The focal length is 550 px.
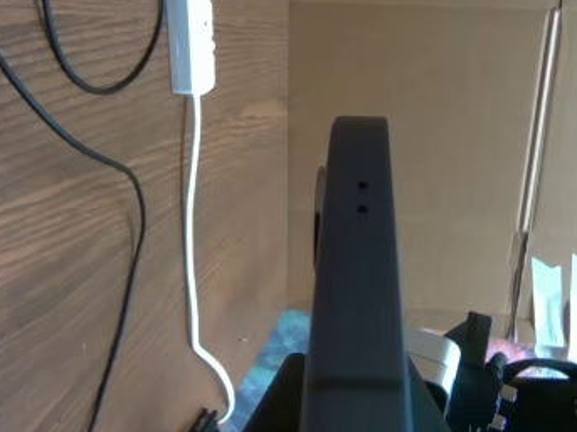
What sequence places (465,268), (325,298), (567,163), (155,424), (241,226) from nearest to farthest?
(325,298) < (155,424) < (241,226) < (567,163) < (465,268)

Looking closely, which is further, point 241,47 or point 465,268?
point 465,268

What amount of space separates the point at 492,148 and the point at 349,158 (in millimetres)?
882

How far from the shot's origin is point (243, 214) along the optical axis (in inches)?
31.56

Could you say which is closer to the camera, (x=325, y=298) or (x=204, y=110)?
(x=325, y=298)

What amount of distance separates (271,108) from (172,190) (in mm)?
346

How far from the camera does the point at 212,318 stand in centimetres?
73.3

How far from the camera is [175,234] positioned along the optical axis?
60.8 centimetres

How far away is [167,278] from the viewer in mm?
597

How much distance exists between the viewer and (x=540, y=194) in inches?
36.23

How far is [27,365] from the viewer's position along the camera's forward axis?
406mm

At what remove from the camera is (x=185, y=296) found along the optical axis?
0.648 meters

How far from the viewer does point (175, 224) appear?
60.5cm

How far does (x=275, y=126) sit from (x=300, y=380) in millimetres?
850

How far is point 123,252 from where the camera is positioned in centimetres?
51.1

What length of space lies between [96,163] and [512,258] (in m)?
0.774

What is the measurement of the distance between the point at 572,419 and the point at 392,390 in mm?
253

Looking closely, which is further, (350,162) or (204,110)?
(204,110)

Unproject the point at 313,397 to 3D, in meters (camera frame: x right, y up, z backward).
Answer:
(0.003, -0.023, -0.070)

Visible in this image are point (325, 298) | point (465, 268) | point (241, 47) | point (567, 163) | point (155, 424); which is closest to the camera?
point (325, 298)

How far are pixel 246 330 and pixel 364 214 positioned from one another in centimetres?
79.9

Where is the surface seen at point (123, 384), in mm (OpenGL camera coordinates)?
(-153, -157, -533)

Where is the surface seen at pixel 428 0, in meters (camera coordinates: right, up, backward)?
(0.227, 0.351, -0.859)
